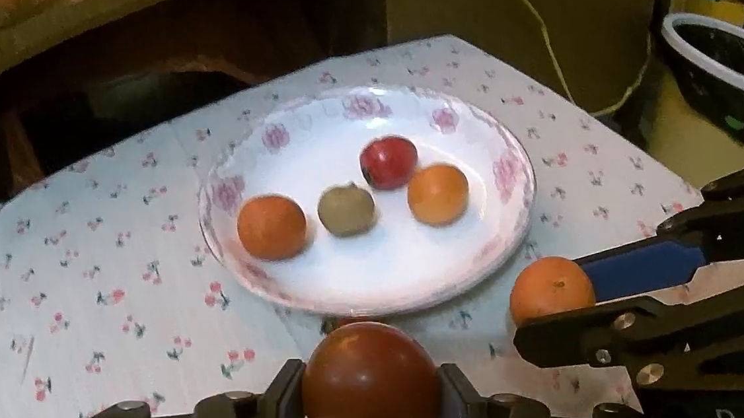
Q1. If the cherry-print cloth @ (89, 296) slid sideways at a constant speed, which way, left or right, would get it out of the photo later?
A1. right

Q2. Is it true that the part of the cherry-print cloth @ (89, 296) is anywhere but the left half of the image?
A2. no

